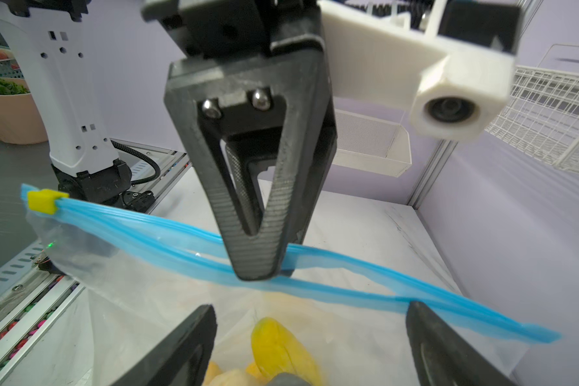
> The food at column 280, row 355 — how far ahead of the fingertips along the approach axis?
8.0 cm along the approach axis.
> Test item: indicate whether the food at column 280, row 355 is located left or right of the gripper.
From what I can see, left.
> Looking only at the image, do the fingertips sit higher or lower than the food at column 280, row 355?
The fingertips are higher in the image.
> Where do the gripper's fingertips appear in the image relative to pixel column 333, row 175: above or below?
In the image, the gripper's fingertips are below pixel column 333, row 175.
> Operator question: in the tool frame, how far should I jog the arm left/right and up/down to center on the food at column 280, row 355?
It's 2.9 cm to the left and 18.1 cm down.
